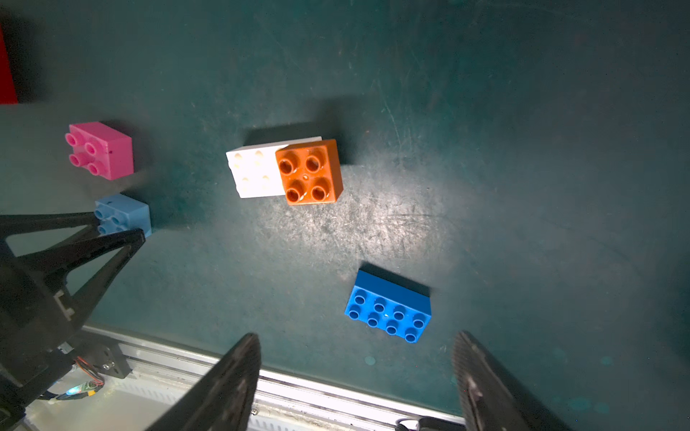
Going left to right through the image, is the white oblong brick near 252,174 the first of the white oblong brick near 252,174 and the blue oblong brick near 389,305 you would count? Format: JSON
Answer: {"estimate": "yes"}
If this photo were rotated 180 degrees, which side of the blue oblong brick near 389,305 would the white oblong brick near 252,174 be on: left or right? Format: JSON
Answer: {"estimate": "right"}
